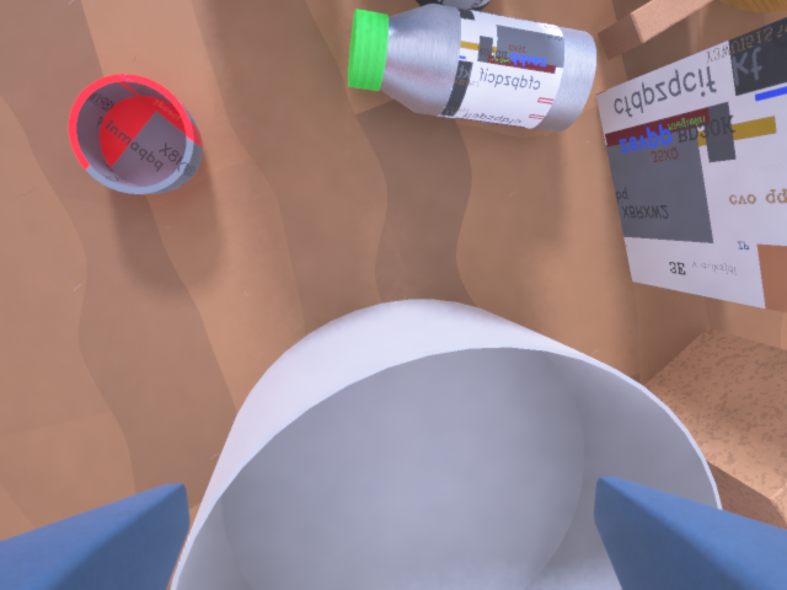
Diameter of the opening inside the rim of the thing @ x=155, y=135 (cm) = 4.1
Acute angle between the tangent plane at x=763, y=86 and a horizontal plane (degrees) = 90
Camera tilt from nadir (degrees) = 14
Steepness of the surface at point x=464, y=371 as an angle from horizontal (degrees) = 0
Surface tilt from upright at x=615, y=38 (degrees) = 0
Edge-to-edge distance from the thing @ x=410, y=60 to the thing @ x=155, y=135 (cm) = 6.8
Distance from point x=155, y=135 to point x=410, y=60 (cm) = 11.5
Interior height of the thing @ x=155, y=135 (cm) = 2.0
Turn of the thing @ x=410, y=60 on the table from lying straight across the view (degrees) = 5
